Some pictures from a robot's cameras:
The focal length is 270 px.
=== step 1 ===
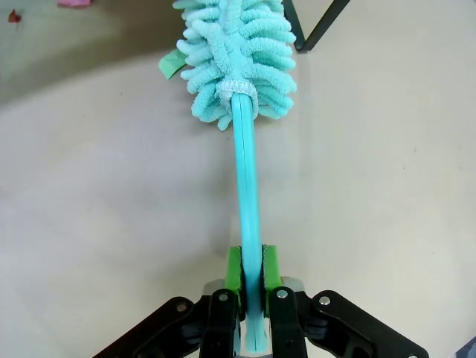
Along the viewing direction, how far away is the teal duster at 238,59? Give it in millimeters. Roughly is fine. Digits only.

126

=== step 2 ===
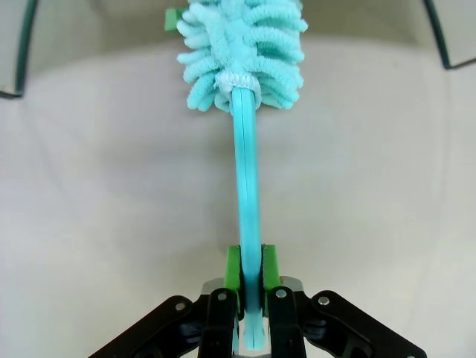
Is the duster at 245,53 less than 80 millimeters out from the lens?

no

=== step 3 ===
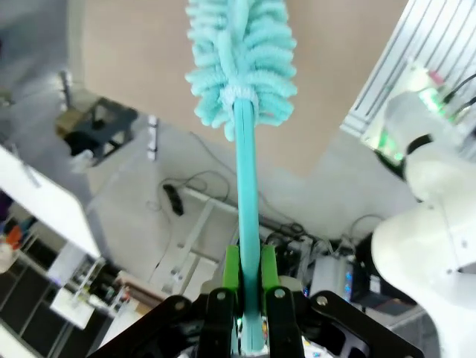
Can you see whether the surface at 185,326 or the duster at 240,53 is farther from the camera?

duster at 240,53

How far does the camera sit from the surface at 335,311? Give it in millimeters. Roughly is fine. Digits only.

91

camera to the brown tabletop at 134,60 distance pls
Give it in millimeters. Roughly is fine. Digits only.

503

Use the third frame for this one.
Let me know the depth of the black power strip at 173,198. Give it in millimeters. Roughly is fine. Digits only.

2267

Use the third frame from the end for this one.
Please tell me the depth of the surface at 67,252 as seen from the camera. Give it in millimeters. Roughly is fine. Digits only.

185

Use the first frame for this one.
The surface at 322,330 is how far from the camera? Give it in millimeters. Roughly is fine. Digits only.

92

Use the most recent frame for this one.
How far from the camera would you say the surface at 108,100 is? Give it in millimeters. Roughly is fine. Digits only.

1718

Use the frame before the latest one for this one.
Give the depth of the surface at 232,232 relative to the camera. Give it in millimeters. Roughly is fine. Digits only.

193

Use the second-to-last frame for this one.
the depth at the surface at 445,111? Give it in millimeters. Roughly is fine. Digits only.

196

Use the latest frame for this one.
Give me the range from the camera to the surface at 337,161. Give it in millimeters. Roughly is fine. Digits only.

1530

